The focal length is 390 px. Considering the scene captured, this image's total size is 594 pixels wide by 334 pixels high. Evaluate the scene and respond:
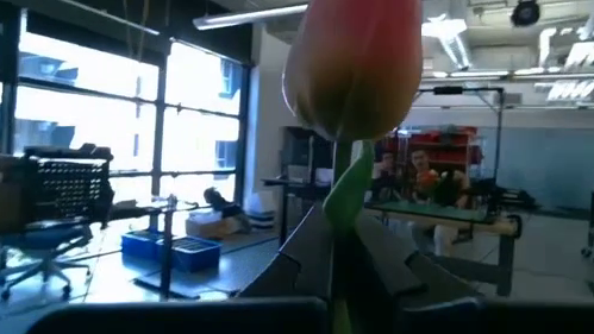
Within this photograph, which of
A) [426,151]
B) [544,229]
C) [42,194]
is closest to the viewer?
[42,194]

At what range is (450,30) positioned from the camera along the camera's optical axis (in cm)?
402.7

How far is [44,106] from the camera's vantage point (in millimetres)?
3681

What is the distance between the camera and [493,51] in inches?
190.26

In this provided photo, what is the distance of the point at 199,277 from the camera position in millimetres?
3852

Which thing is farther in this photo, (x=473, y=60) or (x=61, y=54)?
(x=473, y=60)

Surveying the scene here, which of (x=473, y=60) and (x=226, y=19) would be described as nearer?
(x=226, y=19)

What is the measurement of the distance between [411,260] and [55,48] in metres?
4.431

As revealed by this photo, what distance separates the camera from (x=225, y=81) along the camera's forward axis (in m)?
5.465

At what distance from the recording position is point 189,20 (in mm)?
4611

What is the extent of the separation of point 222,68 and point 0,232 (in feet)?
12.621

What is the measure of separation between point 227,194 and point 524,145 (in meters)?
4.030

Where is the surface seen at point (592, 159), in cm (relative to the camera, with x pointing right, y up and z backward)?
(351.1, 8.4, -448.7)

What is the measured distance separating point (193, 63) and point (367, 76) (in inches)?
207.62

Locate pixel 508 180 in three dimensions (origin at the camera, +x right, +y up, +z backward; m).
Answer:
(2.648, -0.163, -4.764)

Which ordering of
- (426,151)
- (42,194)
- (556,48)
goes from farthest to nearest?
(556,48)
(426,151)
(42,194)

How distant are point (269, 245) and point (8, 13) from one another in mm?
3690

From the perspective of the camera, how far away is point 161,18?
428.8cm

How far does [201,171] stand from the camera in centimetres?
531.4

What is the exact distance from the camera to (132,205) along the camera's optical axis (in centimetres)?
287.3

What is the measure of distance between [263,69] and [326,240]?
18.941 feet

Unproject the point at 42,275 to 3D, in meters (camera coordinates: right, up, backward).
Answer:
(-2.209, -0.938, -3.392)

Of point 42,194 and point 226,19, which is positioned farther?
point 226,19
